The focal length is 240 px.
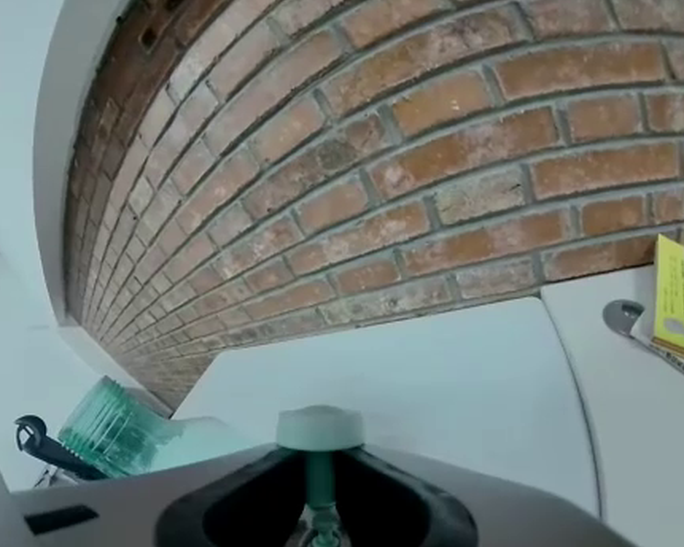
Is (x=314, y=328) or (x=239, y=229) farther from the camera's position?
(x=314, y=328)

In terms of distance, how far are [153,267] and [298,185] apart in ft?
1.608

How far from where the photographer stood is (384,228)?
331 mm

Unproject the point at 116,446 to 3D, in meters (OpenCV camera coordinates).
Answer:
(-0.167, 0.118, 0.102)

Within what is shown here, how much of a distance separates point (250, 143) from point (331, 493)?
39.0 centimetres

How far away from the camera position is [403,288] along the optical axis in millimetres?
369

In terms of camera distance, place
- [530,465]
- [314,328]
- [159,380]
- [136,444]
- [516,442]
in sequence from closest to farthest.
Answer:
[136,444] → [530,465] → [516,442] → [314,328] → [159,380]

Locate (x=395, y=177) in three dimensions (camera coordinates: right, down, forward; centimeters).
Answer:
(6.5, -11.9, 29.3)

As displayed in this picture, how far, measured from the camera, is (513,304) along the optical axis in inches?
12.16

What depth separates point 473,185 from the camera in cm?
26.9

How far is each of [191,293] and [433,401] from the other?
583 millimetres

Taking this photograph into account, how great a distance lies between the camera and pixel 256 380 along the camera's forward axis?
1.448ft

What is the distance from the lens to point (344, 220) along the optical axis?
341 mm

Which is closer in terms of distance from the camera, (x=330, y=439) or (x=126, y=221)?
(x=330, y=439)

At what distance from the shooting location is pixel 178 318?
636 millimetres

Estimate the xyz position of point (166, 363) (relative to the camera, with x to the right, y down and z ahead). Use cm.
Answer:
(-85.2, 40.1, 92.8)

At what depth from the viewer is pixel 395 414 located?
0.254m

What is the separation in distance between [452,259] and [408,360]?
0.153 metres

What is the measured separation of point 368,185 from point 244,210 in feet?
0.665

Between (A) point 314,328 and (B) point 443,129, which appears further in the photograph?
(A) point 314,328

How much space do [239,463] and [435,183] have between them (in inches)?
12.51

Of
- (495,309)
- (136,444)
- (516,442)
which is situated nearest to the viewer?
(136,444)

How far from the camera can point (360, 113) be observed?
0.266 m
